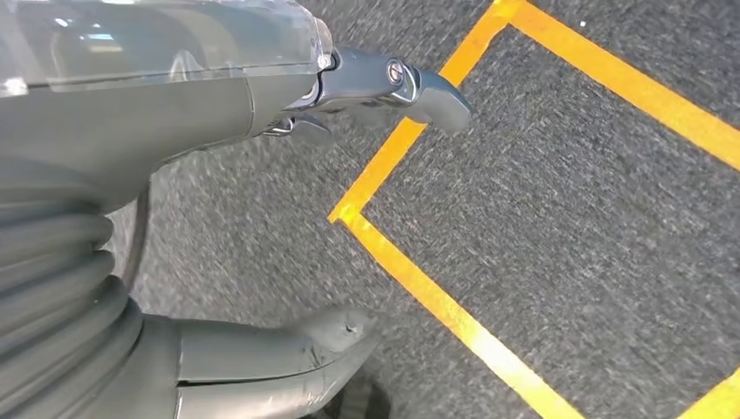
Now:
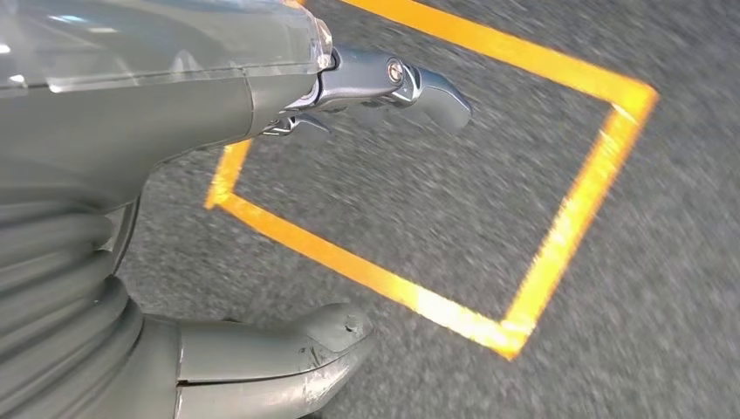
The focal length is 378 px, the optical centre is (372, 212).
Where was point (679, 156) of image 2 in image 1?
out of view
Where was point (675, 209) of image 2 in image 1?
out of view
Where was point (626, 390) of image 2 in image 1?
out of view
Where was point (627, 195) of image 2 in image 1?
out of view
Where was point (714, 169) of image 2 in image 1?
out of view
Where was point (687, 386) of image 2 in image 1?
out of view
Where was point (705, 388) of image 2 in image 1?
out of view
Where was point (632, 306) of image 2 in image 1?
out of view
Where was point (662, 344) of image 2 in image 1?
out of view
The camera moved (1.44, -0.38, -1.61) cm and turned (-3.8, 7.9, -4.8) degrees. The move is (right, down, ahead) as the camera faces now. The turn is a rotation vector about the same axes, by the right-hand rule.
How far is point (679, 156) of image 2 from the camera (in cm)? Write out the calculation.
Same point in image 1: out of view, so can't triangulate
Depth ≈ 16.7 cm
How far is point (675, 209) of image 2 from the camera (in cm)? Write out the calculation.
Same point in image 1: out of view, so can't triangulate
Depth ≈ 16.7 cm
